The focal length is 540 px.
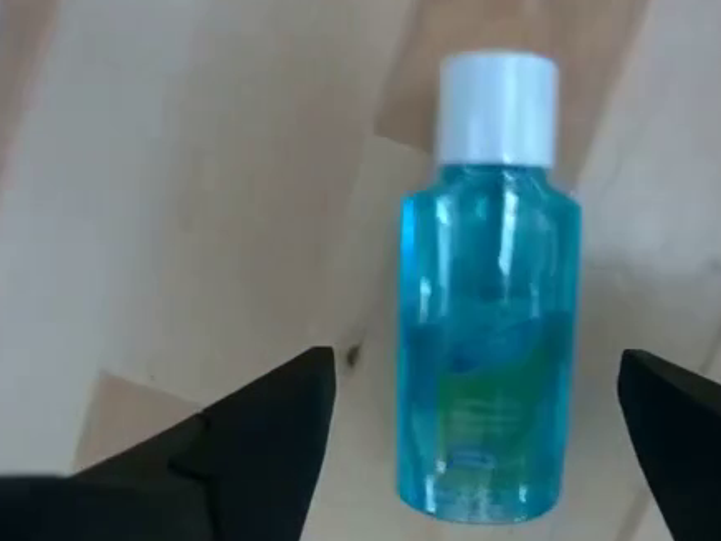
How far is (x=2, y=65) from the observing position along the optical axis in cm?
13.0

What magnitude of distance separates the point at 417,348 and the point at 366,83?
58mm

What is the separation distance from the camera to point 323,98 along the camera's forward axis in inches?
4.66

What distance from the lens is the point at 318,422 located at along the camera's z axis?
0.315ft

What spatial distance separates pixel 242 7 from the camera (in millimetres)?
119

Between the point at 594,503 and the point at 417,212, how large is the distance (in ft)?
0.263

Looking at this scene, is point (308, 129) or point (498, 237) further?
point (308, 129)

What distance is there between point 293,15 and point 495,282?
2.84 inches

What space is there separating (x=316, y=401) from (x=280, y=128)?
0.061 meters

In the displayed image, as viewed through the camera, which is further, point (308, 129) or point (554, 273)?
point (308, 129)

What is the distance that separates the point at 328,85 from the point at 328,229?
31 mm

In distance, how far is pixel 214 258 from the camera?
0.127 m

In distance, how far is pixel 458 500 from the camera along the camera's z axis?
9.8cm

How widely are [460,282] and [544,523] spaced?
68mm

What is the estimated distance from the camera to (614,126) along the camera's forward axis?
108mm

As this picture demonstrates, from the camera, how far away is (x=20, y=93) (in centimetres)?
13.0

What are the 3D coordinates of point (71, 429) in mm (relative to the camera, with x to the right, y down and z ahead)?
(-69, 39, 138)

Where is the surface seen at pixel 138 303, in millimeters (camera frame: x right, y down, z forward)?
(-51, 8, 131)

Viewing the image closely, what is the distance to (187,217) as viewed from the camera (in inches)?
5.00

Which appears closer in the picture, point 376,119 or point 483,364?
point 483,364

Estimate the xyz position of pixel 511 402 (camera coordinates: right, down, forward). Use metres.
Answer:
(0.028, 0.024, 0.095)
